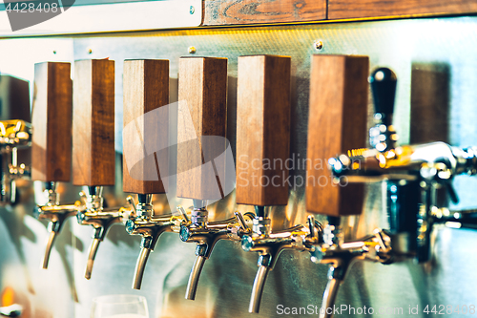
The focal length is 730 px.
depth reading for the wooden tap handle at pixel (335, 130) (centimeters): 93.1
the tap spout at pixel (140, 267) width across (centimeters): 1.3
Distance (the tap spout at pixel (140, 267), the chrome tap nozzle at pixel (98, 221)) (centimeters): 12.0
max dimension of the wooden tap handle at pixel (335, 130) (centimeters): 20.3
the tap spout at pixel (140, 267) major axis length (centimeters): 6.5
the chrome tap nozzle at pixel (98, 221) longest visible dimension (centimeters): 14.9
